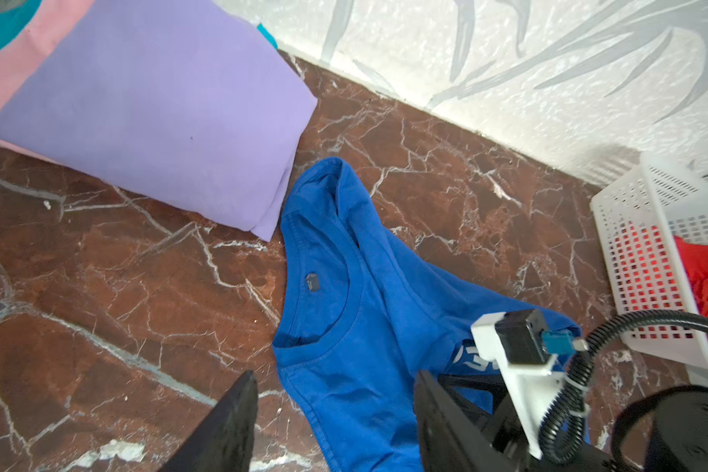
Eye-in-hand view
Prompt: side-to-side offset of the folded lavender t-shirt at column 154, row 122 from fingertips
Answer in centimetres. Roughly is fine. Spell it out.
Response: left sixteen centimetres

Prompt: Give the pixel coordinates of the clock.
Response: not in view

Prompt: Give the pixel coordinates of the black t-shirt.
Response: can't see any black t-shirt

